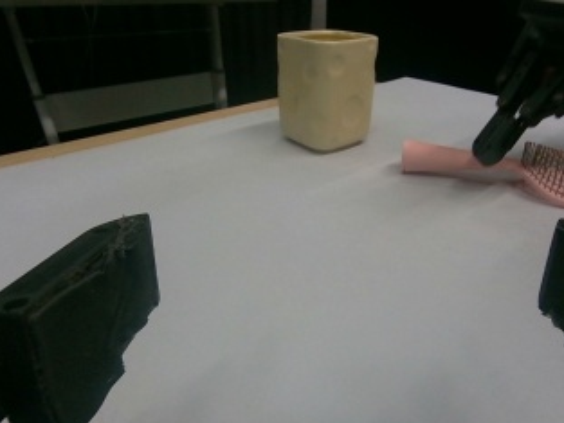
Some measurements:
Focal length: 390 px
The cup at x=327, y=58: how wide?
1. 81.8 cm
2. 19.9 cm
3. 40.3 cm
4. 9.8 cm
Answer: 4
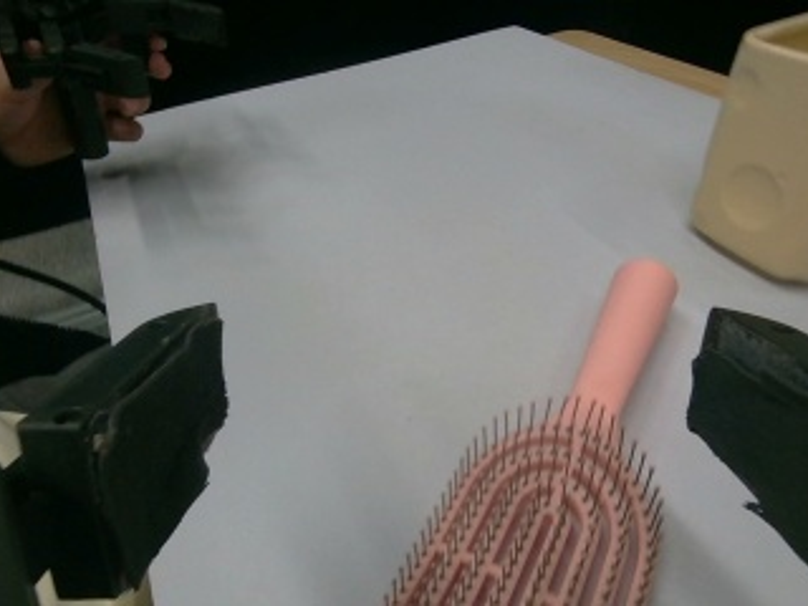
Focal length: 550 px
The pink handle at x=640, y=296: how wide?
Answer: 2.3 cm.
